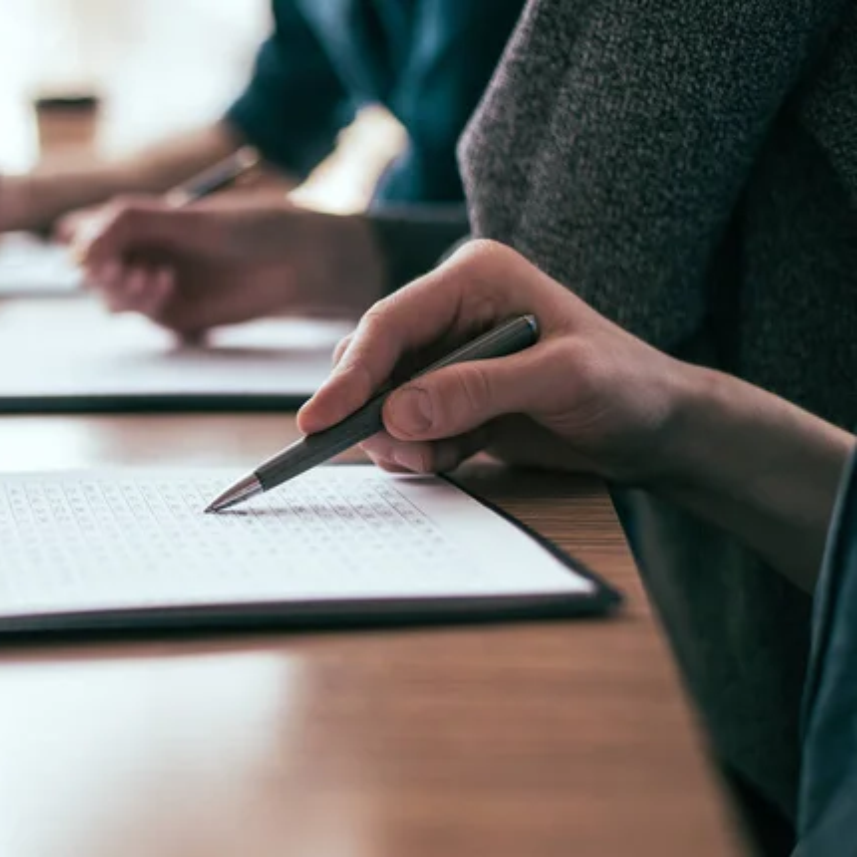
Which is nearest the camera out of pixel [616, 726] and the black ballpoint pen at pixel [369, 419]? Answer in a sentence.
Between pixel [616, 726] and the black ballpoint pen at pixel [369, 419], the one more in the foreground is pixel [616, 726].
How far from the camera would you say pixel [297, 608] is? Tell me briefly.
The camera is separated from pixel [297, 608] by 68.3cm.
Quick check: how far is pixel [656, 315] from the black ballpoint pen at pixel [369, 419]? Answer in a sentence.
The black ballpoint pen at pixel [369, 419] lies at a distance from pixel [656, 315] of about 17.9cm.
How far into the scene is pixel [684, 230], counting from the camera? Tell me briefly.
From the viewpoint of this photo, pixel [684, 230] is 91.0cm away.
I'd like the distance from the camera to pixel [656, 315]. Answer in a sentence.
From where the picture was taken, pixel [656, 315] is about 92.3cm away.
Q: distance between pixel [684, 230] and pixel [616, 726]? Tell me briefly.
Pixel [616, 726] lies at a distance from pixel [684, 230] of about 33.4cm.
